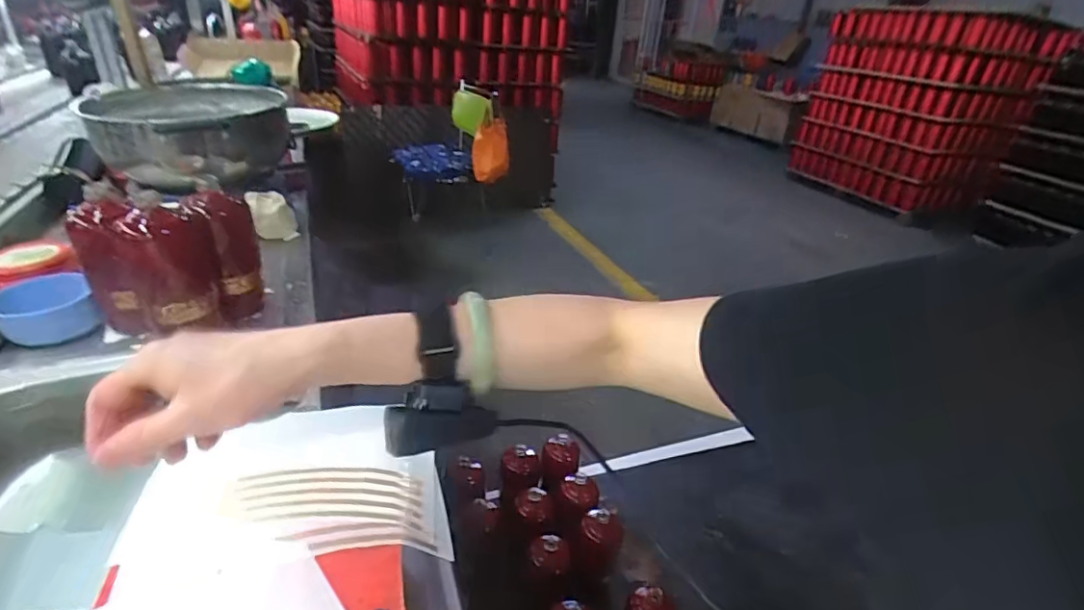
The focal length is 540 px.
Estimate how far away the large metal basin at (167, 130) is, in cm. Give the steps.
Opposite edges: (89, 141), (289, 125)
Real span ≈ 35.5 cm
Apparent span = √((289 − 89)² + (141 − 125)²) = 201 px
Distance from the camera = focal length × real span ÷ apparent span = 540 × 35.5 ÷ 201 = 95.4 cm
